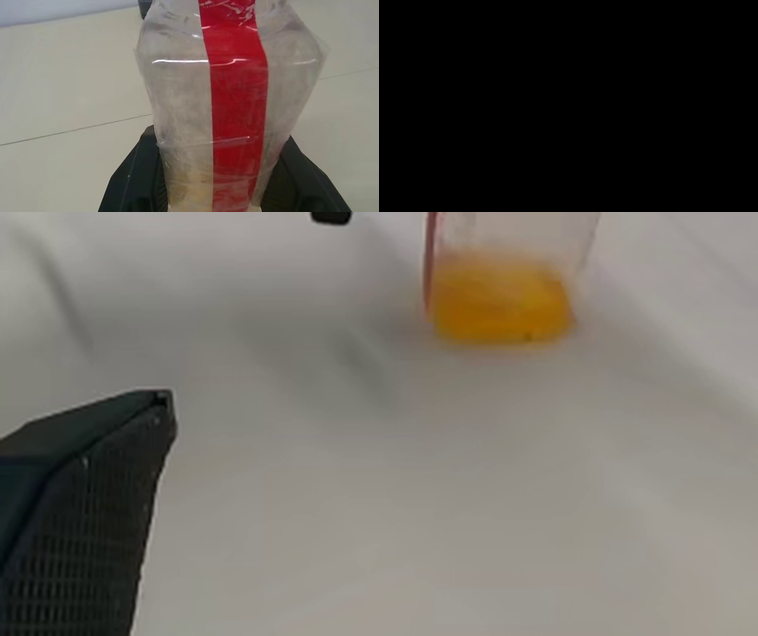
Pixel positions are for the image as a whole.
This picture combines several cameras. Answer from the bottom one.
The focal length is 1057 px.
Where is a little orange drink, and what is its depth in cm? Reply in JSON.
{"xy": [501, 301], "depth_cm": 39.5}
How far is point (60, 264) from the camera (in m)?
0.40
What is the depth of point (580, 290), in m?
0.42
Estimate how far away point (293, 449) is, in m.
0.33
